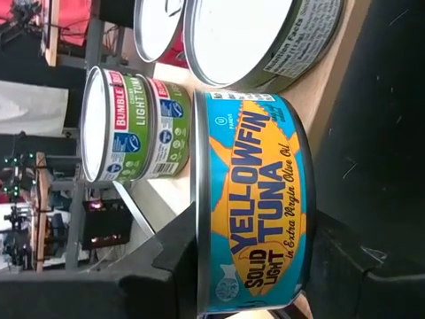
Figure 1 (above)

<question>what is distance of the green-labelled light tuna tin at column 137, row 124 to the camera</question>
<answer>Roughly 0.20 metres.</answer>
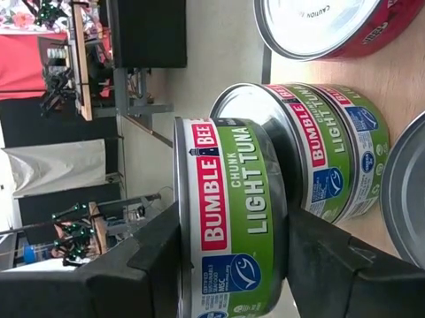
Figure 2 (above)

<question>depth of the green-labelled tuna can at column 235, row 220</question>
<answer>Roughly 0.09 metres.</answer>
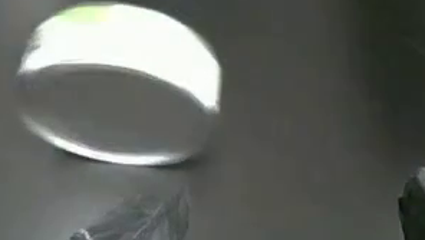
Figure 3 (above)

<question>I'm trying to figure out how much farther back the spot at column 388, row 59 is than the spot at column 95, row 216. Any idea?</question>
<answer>Roughly 0.06 metres.</answer>
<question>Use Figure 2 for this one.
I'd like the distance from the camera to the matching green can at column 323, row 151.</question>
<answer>Roughly 0.12 metres.</answer>
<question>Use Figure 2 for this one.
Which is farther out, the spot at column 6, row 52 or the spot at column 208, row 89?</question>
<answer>The spot at column 6, row 52.</answer>
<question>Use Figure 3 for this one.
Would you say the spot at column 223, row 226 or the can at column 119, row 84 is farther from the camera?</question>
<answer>The spot at column 223, row 226.</answer>
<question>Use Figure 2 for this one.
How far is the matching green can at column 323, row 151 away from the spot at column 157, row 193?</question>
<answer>Roughly 3.63 metres.</answer>
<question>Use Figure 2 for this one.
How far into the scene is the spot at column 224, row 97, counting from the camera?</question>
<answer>Roughly 0.16 metres.</answer>
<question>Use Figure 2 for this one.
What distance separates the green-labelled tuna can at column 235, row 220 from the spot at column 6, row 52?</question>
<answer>Roughly 4.43 metres.</answer>
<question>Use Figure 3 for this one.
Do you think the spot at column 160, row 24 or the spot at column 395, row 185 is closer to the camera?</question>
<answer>The spot at column 160, row 24.</answer>
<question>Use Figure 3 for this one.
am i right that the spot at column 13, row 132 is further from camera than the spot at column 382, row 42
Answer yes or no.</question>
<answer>No.</answer>
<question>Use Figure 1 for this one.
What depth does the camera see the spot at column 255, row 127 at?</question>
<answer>Roughly 0.08 metres.</answer>
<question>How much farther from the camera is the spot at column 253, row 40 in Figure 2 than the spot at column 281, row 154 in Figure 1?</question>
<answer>1.60 metres.</answer>
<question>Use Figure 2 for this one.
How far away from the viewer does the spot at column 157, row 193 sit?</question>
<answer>Roughly 3.65 metres.</answer>
